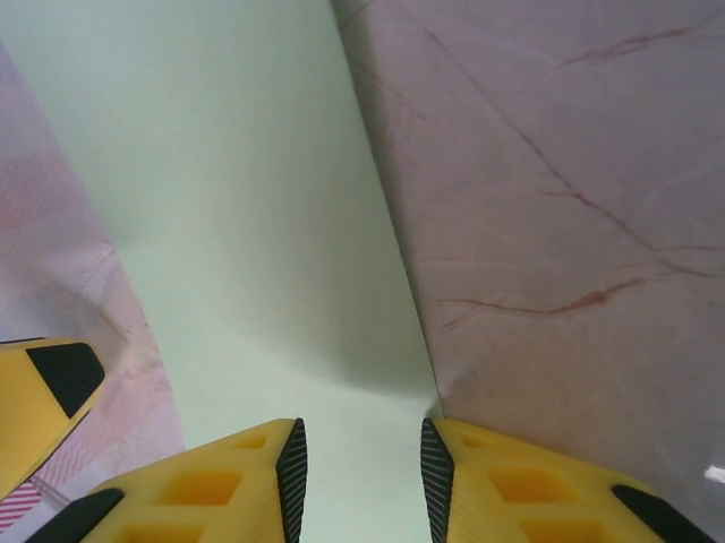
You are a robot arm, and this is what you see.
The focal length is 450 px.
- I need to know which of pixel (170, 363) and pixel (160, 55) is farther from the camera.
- pixel (170, 363)
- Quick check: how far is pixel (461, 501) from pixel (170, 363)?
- about 0.116 m
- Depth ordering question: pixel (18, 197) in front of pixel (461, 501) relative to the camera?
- no
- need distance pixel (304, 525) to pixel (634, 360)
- about 0.133 m
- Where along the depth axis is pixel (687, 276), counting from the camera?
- about 0.053 m
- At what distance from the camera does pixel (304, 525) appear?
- about 0.155 m
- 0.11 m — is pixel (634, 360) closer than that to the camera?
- yes
